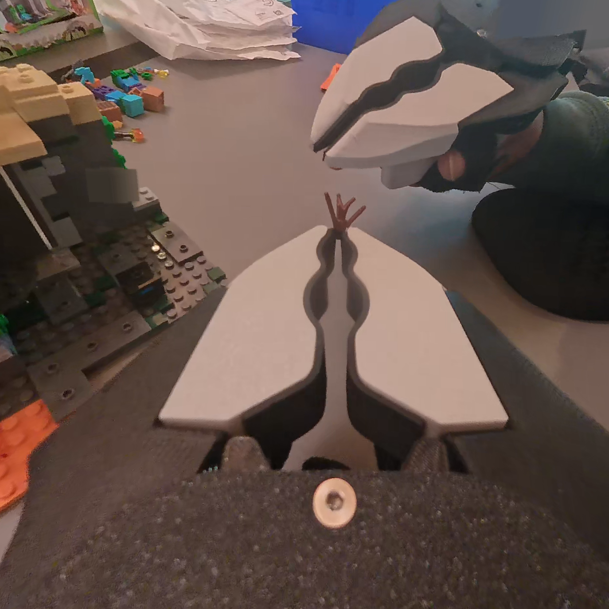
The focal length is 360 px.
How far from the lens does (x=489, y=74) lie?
0.142m

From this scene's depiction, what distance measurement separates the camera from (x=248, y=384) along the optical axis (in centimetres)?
7.4

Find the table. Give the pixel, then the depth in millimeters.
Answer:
(238, 153), 304 millimeters

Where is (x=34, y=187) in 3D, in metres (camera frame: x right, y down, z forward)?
(-0.133, -0.061, 0.187)

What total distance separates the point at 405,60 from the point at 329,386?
6.18 inches

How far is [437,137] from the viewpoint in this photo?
0.132 meters

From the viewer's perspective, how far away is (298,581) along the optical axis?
47 millimetres

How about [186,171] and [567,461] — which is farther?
[186,171]

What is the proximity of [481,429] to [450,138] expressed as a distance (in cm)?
12.0

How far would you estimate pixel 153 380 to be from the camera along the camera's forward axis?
7.6 centimetres

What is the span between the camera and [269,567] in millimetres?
49

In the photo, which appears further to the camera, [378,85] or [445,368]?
[378,85]

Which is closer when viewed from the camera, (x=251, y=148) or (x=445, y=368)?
(x=445, y=368)

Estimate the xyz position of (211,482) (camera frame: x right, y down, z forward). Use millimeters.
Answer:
(-12, 24, 56)

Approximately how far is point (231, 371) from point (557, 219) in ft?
0.931

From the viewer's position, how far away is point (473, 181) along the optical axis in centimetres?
19.3

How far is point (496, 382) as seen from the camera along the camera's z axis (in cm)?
7.0

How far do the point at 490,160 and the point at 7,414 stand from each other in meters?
0.249
